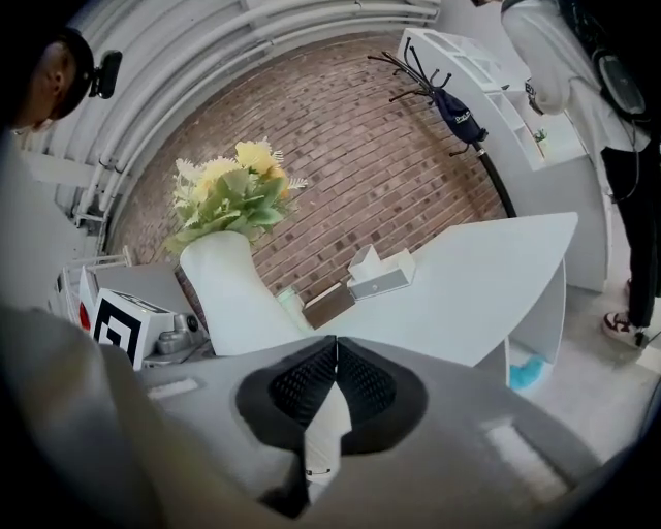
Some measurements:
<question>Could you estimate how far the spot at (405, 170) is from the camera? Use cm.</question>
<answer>About 72.2cm.</answer>
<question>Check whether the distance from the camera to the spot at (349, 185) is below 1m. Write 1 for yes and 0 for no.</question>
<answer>1</answer>
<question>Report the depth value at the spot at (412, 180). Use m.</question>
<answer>Looks like 0.725m.</answer>
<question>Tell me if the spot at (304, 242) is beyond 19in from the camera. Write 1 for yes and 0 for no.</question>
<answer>1</answer>
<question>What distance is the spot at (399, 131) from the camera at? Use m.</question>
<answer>The camera is 0.701m from the spot at (399, 131).</answer>
